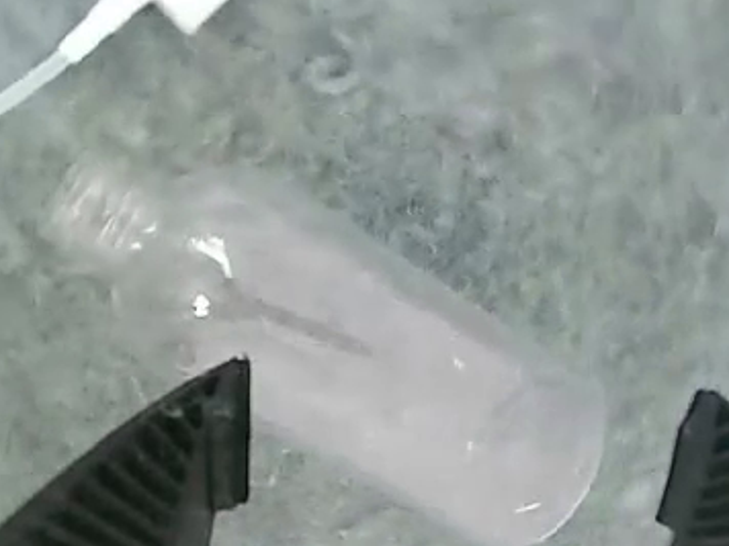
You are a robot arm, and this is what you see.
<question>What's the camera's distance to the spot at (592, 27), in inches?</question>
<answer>7.7 in, roughly.</answer>
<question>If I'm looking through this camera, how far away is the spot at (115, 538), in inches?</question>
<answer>Depth: 3.9 in.</answer>
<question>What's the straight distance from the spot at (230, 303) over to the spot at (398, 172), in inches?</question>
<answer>Estimated: 1.8 in.</answer>
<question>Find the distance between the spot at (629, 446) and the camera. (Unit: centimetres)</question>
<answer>About 23.1 cm.</answer>
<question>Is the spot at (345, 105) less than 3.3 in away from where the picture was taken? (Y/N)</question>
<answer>N</answer>
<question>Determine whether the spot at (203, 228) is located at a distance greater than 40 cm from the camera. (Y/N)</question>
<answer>N</answer>
